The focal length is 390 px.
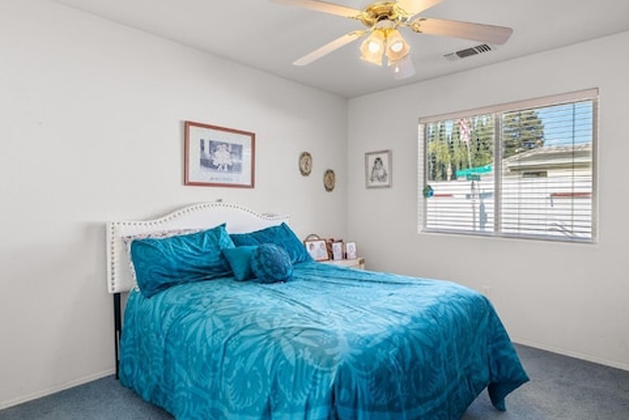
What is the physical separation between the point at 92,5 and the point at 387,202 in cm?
312

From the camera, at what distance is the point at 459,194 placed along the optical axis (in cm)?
380

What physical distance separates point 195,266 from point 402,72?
1.87 m

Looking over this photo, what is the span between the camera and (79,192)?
8.95 feet

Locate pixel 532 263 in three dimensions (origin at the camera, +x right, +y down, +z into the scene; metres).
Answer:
(1.89, 0.46, 3.26)

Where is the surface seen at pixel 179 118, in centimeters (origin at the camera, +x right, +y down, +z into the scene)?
(-110, -76, 322)

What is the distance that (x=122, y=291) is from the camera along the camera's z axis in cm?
283

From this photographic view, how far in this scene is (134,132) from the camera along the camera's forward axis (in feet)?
9.77

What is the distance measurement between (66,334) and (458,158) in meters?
3.56

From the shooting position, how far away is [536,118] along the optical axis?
3253 millimetres

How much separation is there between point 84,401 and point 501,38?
3299 millimetres

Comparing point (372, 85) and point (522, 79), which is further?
point (372, 85)

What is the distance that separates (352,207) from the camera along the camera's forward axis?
15.2 feet

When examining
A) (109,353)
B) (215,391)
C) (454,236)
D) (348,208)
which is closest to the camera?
(215,391)

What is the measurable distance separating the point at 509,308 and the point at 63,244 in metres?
3.56

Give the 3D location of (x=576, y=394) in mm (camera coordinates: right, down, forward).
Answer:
(1706, 1199, 2471)

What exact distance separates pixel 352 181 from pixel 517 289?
6.98 ft

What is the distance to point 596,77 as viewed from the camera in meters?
2.86

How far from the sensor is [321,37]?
2.97m

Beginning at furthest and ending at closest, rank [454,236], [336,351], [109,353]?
[454,236], [109,353], [336,351]

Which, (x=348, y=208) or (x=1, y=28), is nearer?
(x=1, y=28)

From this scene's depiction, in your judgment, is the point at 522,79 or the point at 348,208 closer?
the point at 522,79

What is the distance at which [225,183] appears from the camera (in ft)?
11.6
